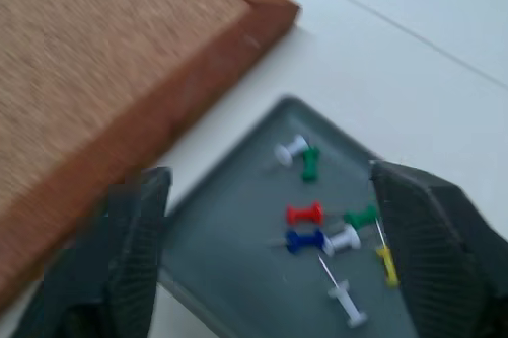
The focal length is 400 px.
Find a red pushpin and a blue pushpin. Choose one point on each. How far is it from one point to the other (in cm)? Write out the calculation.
Red pushpin: at (313, 214), depth ~ 15.4 cm
Blue pushpin: at (293, 241), depth ~ 14.5 cm
Difference in the image plane ~ 1.2 cm
Depth difference = 15.4 - 14.5 = 0.9 cm
Straight-line distance = sqrt(difference in the image plane**2 + depth difference**2) = sqrt(1.2**2 + 0.9**2) = 1.5 cm
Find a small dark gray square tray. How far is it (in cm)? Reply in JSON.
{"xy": [260, 294], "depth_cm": 13.3}
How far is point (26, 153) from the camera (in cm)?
12.8
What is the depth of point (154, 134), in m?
0.141
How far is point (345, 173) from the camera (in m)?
0.169
